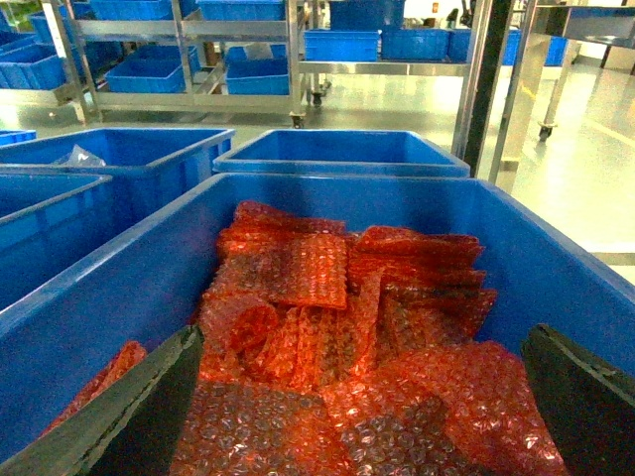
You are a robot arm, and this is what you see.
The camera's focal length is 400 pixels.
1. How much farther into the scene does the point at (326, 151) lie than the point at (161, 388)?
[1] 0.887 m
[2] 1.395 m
1
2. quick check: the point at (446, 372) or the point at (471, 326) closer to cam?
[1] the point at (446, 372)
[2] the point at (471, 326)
1
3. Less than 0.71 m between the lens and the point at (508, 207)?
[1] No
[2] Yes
2
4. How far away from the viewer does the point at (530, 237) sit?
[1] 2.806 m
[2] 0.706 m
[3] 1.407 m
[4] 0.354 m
4
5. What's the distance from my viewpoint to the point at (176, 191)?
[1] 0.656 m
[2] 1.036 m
1
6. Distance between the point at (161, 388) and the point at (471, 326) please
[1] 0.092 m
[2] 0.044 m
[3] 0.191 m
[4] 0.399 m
4
